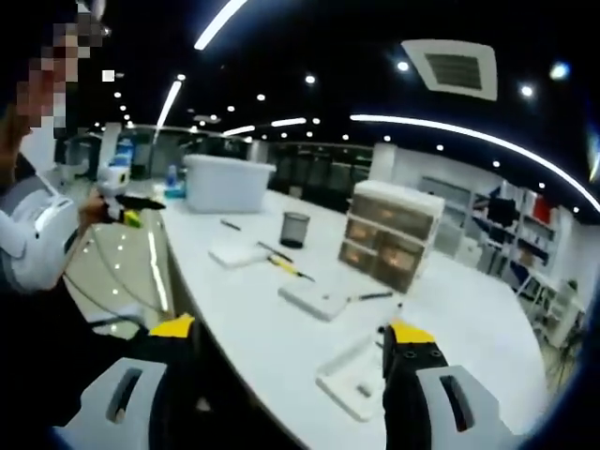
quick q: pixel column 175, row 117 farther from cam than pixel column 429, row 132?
Yes.
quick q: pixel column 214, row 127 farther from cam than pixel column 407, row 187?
Yes.
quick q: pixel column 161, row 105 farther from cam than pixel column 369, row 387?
Yes.
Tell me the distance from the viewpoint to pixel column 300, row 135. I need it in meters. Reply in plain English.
From where the picture was taken, pixel column 300, row 135 is about 5.58 m away.
